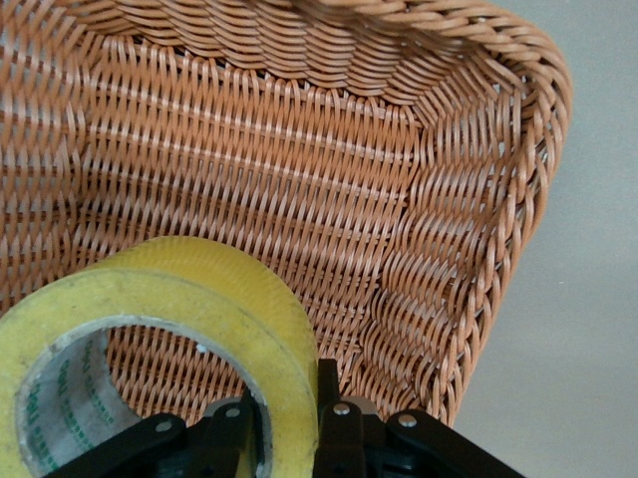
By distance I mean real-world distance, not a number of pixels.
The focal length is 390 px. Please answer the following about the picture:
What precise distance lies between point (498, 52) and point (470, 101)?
0.032 m

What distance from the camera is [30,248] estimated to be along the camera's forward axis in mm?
200

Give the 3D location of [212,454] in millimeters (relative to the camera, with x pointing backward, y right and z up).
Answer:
(-91, -26, -51)

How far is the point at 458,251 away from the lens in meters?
0.174

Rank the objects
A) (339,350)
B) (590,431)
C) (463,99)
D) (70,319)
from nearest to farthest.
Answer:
1. (70,319)
2. (463,99)
3. (339,350)
4. (590,431)

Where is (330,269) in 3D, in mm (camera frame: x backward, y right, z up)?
(-225, 5, -17)

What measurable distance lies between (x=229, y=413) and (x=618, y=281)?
244 mm

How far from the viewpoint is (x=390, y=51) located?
170 mm

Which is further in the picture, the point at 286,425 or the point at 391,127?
the point at 391,127

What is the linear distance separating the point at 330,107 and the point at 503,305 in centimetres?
15.8

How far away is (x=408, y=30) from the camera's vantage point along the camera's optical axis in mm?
151

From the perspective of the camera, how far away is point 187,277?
0.107 m

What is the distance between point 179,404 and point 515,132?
0.241 m

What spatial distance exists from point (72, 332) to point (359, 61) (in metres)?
0.159

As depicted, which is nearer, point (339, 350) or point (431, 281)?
point (431, 281)

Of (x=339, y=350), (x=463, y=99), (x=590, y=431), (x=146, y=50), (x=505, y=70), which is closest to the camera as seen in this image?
(x=505, y=70)

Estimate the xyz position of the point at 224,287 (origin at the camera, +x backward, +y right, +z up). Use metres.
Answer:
(-0.111, -0.028, -0.013)

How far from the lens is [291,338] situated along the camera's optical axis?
0.390 feet

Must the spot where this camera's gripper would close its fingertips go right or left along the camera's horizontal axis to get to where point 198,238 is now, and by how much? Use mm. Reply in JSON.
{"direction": "left", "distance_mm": 34}

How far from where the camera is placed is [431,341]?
0.176m

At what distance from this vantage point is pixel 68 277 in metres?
0.106

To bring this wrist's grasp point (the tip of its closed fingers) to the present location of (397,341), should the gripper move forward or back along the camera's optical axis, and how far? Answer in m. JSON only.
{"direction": "forward", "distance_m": 0.036}

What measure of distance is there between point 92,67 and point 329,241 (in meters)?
0.155

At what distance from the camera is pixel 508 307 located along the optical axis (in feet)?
0.777

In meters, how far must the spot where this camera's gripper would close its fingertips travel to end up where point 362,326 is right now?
0.078

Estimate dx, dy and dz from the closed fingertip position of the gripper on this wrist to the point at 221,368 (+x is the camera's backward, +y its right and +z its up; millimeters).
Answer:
(-75, -51, -20)

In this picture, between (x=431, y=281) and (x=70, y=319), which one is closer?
(x=70, y=319)
